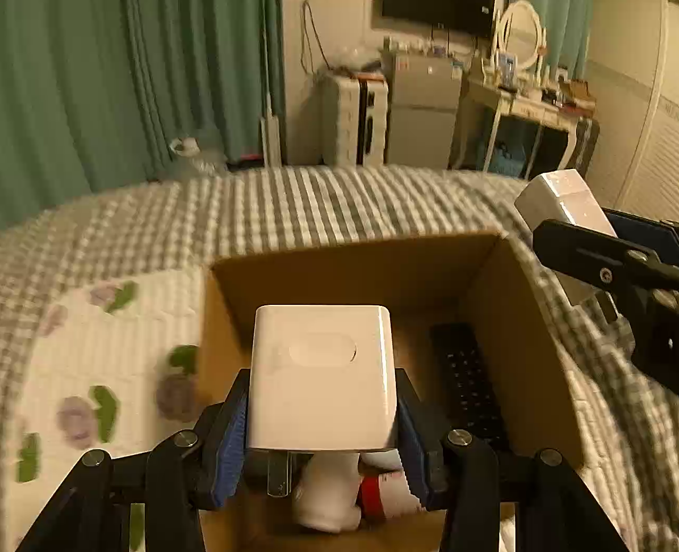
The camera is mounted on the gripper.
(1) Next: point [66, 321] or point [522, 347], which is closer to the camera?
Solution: point [522, 347]
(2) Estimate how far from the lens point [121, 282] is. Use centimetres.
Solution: 29.2
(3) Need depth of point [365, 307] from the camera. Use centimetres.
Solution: 10.9
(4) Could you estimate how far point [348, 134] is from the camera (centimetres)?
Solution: 153.9
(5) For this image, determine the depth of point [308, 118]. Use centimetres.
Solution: 184.8
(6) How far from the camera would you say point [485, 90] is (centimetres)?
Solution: 153.0
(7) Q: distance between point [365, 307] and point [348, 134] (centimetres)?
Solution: 160.9
